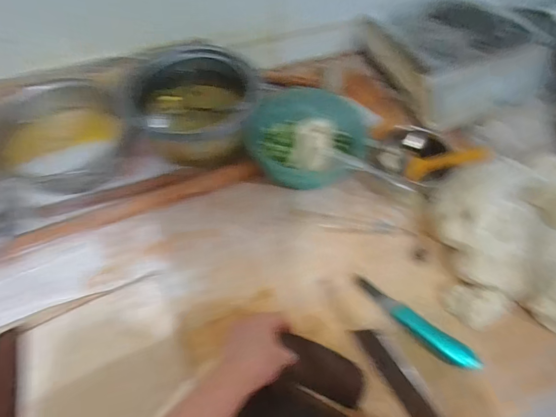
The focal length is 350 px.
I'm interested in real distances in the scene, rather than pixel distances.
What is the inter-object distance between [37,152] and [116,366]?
1.380ft

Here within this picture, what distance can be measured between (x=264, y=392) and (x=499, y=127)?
64.7 centimetres

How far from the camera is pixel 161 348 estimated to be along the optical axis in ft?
1.662

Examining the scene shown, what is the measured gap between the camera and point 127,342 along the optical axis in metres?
0.504

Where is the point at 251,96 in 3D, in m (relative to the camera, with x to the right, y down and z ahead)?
(-0.048, -0.207, 0.644)

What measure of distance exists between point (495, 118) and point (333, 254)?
1.399 feet

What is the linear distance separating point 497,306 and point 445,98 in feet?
1.261

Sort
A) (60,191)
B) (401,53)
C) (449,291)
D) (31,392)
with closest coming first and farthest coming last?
(31,392), (449,291), (60,191), (401,53)

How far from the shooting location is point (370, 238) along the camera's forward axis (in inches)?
24.32

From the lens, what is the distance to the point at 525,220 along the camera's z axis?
531 millimetres

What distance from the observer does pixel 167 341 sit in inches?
20.14

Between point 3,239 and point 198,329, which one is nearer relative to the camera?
point 198,329

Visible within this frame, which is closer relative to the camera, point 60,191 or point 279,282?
point 279,282

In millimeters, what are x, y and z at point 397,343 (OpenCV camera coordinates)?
(179, 201, 517)

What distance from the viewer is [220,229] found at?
2.041 ft

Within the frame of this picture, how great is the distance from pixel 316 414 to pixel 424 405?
13.3 centimetres

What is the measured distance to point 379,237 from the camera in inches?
24.21

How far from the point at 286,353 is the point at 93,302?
303mm

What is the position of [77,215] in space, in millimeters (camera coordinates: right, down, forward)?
(-354, 13, 627)

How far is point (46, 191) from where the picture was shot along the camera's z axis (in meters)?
0.619

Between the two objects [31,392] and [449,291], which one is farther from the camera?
[449,291]

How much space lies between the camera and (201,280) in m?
0.564

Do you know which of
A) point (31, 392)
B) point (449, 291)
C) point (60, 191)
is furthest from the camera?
point (60, 191)
